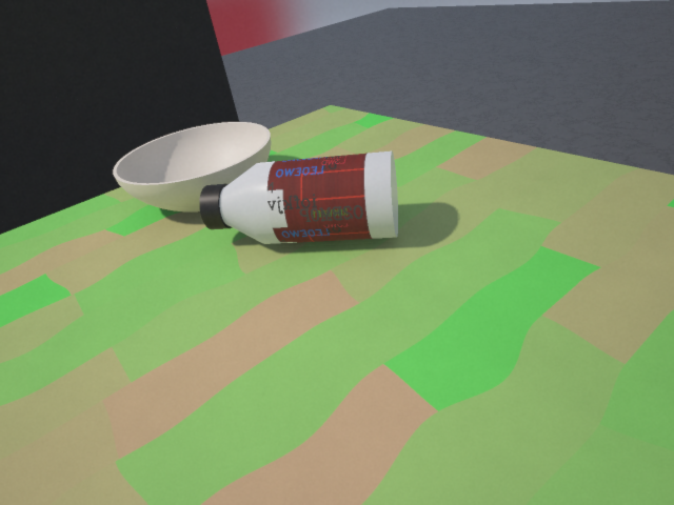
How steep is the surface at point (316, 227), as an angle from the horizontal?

78 degrees.

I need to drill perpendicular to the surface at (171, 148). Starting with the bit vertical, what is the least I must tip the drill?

67 degrees.

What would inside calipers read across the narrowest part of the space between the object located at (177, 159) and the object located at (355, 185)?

12mm.

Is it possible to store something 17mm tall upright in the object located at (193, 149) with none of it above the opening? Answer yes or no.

Yes.

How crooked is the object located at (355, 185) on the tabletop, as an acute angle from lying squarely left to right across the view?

8 degrees.

